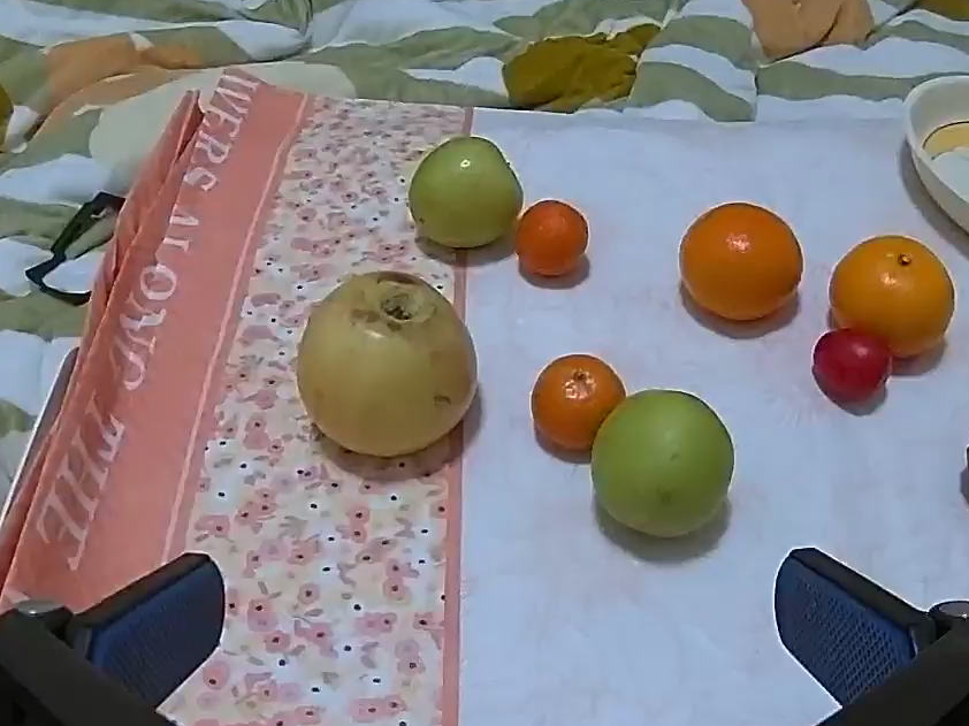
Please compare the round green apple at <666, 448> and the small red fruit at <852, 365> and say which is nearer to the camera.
The round green apple

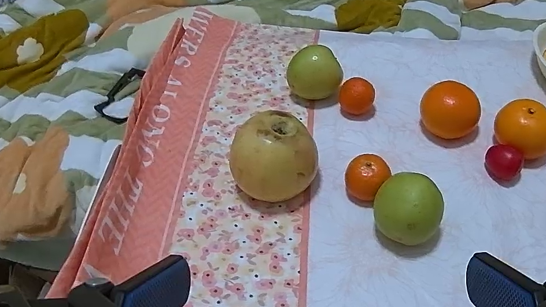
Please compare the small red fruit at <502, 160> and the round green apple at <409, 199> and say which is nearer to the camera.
The round green apple

